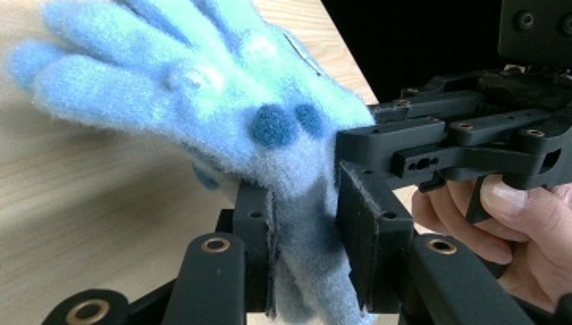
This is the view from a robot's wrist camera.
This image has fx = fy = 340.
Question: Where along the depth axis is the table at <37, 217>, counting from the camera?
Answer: Maybe 10.4 centimetres.

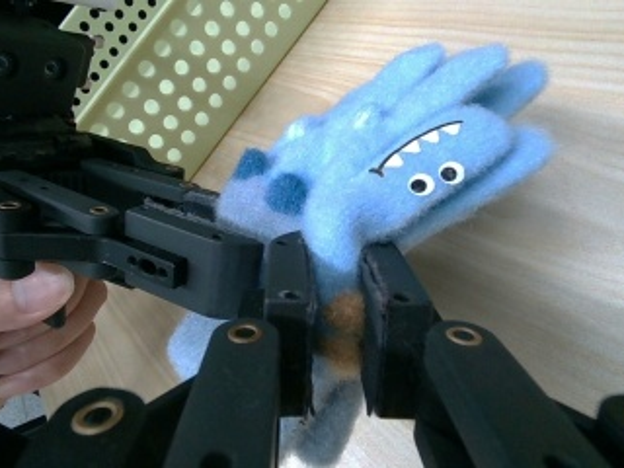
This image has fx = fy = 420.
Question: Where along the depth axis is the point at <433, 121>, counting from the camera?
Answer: Maybe 9.8 centimetres.

